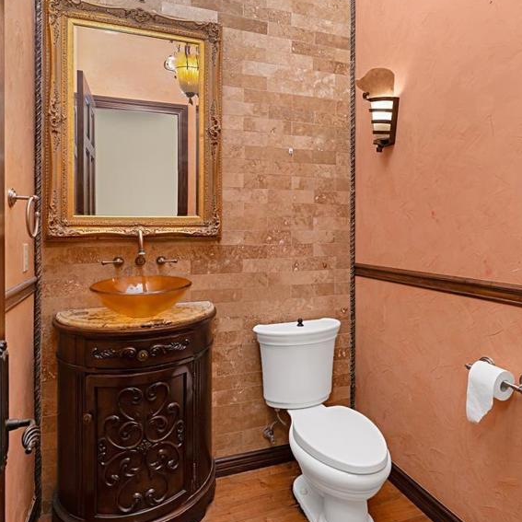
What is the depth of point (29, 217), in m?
1.238
